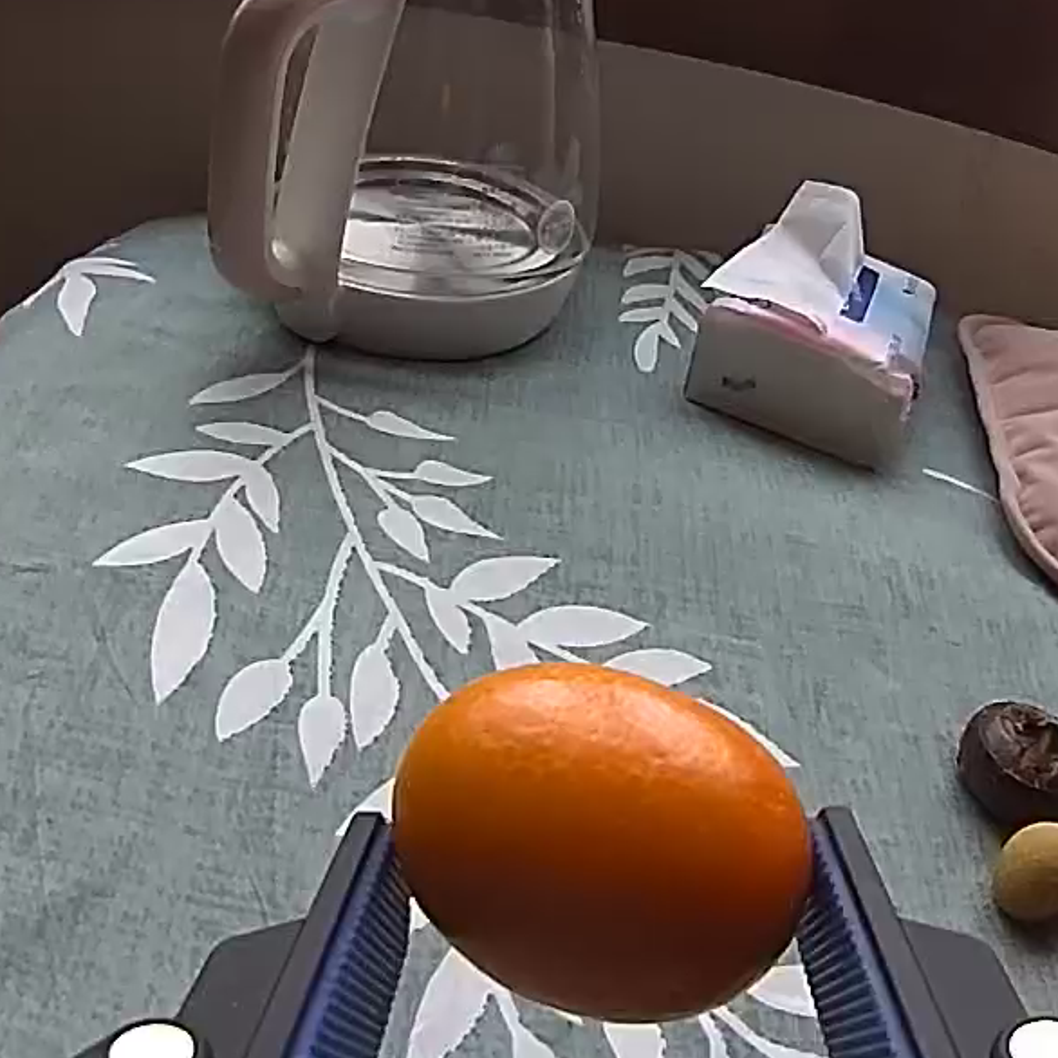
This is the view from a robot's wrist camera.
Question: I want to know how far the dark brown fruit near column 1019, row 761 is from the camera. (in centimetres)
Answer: 30.4

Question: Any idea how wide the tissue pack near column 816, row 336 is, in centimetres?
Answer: 9.9

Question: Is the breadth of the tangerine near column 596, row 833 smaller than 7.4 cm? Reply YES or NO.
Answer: YES

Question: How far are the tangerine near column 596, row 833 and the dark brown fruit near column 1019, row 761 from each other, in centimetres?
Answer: 23.7

